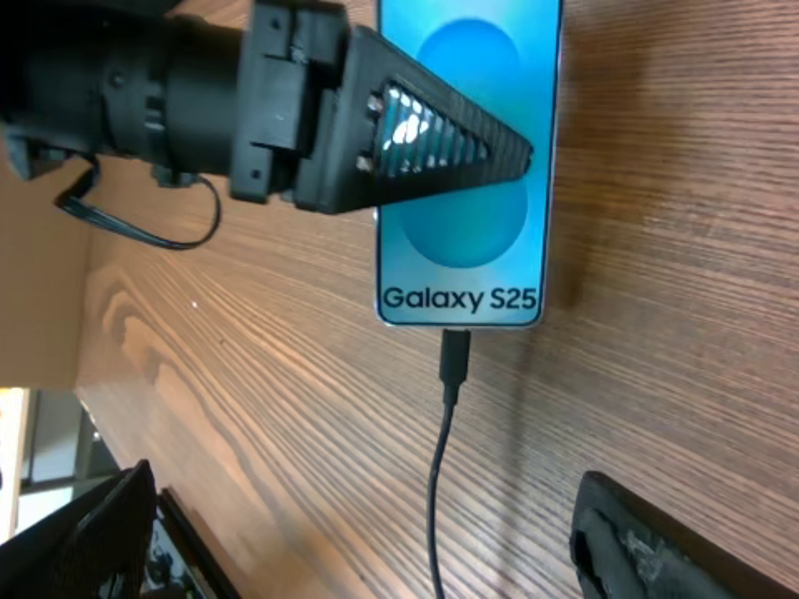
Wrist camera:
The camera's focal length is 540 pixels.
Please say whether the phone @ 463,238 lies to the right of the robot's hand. Yes
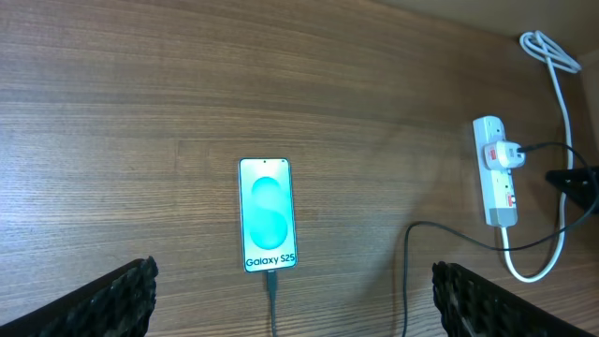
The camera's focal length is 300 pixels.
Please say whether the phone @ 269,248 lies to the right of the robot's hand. No
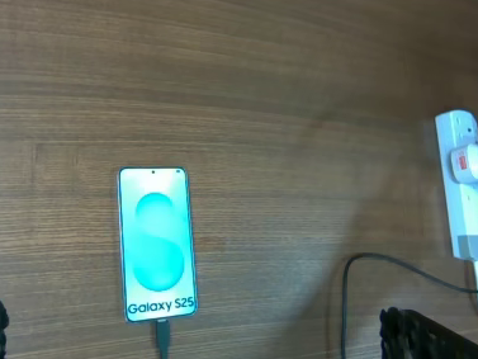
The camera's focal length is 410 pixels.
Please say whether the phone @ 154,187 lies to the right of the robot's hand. No
